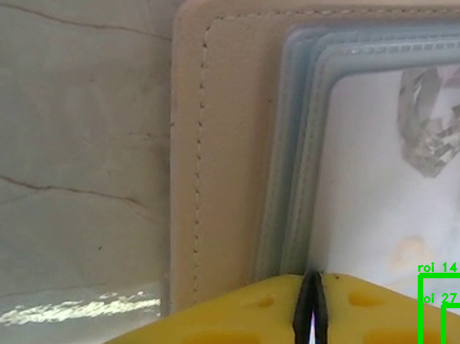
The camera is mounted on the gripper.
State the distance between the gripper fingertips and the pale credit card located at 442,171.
It measures 3.4 cm.

